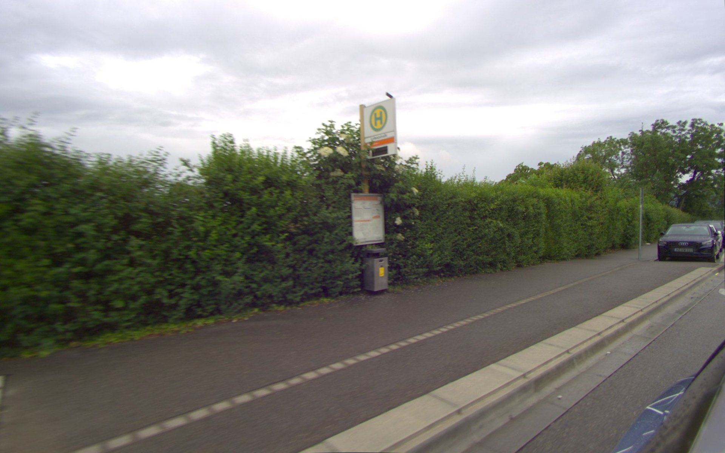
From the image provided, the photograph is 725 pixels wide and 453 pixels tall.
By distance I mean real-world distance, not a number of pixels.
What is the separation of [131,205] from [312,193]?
104 inches

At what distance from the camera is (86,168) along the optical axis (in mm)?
4033

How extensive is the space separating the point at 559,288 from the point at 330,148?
5293 millimetres

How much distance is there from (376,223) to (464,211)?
9.20 feet

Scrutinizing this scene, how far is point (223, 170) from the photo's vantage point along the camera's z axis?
5019 millimetres

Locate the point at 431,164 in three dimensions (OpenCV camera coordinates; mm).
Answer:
(1553, -1163, 7865)

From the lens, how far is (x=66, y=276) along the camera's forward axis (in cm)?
394

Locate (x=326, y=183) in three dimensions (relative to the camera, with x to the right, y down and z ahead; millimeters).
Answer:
(-570, -685, 6847)

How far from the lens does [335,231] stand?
6.21 meters

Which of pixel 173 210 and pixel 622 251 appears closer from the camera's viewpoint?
pixel 173 210

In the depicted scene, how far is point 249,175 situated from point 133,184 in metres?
1.41

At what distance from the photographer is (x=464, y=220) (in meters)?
8.88

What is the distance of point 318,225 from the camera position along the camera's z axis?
5998 mm

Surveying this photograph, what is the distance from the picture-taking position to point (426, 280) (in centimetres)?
786

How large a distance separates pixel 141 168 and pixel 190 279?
143cm

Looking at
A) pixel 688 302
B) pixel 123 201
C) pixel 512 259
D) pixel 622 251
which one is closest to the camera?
pixel 123 201

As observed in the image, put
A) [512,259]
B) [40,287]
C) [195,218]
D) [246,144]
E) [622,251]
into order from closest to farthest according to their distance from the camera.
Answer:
[40,287] → [195,218] → [246,144] → [512,259] → [622,251]

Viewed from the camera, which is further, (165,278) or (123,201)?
(165,278)

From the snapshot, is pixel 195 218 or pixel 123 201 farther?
pixel 195 218

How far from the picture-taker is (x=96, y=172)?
4.10m

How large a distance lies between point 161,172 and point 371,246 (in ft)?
11.7

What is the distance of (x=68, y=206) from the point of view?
12.4 feet

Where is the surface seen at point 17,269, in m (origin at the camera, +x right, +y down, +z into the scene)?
(-3.16, 0.42, 3.47)
